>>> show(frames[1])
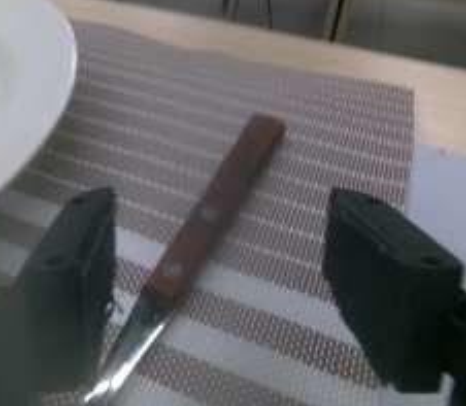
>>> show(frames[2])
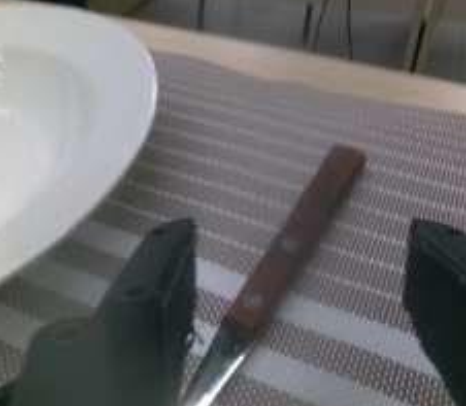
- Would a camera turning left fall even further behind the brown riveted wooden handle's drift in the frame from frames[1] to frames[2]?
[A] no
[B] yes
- [B] yes
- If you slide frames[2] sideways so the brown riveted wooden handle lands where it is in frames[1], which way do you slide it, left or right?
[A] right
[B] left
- [B] left
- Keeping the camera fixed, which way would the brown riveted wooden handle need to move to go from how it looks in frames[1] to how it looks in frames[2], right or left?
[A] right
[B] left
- [A] right
